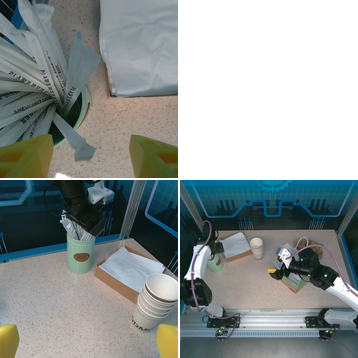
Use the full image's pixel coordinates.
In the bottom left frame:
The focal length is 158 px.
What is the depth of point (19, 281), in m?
0.583
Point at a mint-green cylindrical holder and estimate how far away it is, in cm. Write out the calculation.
Location: (80, 258)
Edge pixels: (67, 253), (93, 256)
Size in pixels = sqrt((93 - 67)^2 + (256 - 253)^2) = 26 px
Actual size ≈ 10.0 cm
Distance from the camera = focal length * actual size / size in pixels = 158 * 10.0 / 26 = 60.8 cm
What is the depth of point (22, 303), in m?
0.514
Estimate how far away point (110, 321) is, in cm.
49.8
